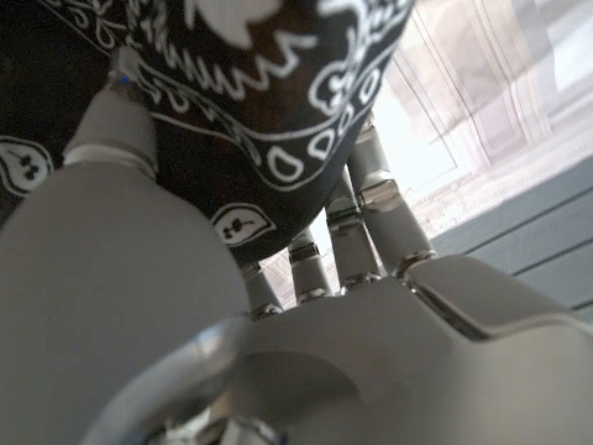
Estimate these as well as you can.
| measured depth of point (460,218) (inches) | 25.2 |
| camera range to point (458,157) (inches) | 21.0 |
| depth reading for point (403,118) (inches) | 18.6 |
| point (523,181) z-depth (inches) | 22.9 |
